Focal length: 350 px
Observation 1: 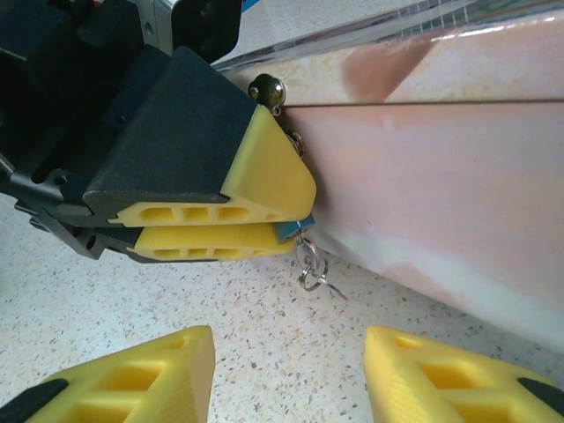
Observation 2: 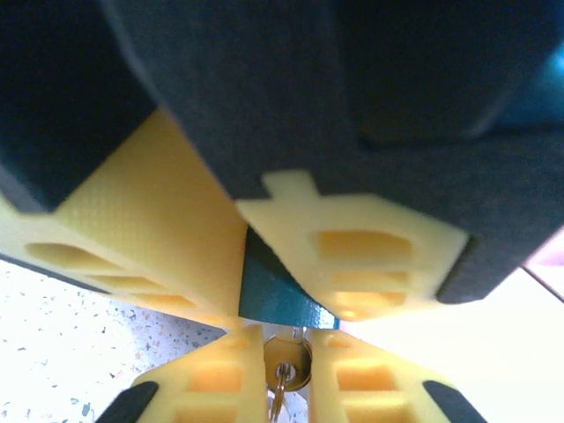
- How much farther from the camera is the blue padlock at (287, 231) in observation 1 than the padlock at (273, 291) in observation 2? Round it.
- 6 cm
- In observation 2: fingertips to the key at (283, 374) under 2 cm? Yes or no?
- Yes
